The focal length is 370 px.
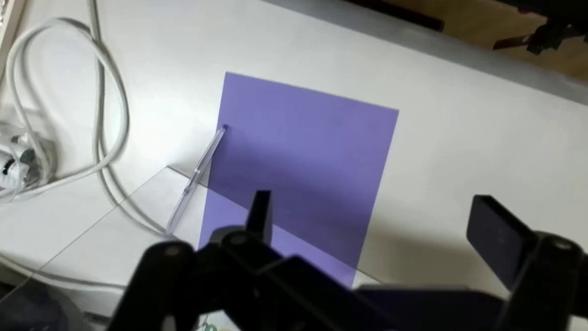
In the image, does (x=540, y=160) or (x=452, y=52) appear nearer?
(x=452, y=52)

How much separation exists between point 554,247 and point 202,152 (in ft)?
1.647

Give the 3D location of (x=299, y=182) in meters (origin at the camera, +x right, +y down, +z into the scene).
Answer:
(0.008, 0.026, 0.573)

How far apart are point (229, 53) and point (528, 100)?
447mm

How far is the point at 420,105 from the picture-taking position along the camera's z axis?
1.780 ft

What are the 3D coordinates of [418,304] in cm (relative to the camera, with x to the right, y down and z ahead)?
(3.1, 3.4, 9.0)

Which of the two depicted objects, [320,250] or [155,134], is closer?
[155,134]

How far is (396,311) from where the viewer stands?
0.287 ft

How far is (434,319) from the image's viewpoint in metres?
0.085

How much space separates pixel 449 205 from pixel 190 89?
0.437m

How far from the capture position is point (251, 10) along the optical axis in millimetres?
510

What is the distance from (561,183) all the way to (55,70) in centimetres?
78.2

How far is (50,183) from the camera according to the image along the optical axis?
56.3 centimetres

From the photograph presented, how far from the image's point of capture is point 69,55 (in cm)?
52.5

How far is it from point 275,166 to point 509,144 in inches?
14.25

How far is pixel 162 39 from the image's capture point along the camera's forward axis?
20.48 inches

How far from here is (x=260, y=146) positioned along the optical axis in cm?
55.8

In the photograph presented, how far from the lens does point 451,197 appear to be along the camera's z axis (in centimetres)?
58.0

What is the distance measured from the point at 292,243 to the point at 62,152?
0.377 m

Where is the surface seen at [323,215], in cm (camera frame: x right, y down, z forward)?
(4.8, 8.0, 58.9)

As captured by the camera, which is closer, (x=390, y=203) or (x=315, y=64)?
(x=315, y=64)

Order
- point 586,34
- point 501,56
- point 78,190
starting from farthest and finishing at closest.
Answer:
point 78,190
point 501,56
point 586,34

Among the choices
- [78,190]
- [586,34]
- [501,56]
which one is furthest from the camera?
[78,190]
